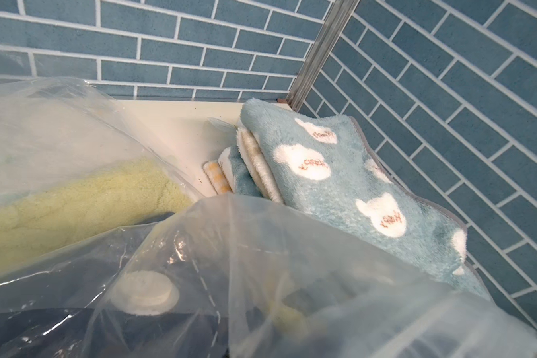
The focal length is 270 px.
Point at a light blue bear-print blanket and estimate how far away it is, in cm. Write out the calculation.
Location: (333, 182)
Endpoints: (243, 123), (466, 235)
Size in pixels = sqrt((466 - 243)^2 + (235 - 123)^2) = 250 px
Actual size: about 30.3 cm
Depth = focal length * actual size / size in pixels = 270 * 30.3 / 250 = 32.7 cm
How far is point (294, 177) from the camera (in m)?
0.304
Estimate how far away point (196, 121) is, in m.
0.493
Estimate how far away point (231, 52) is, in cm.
53.4
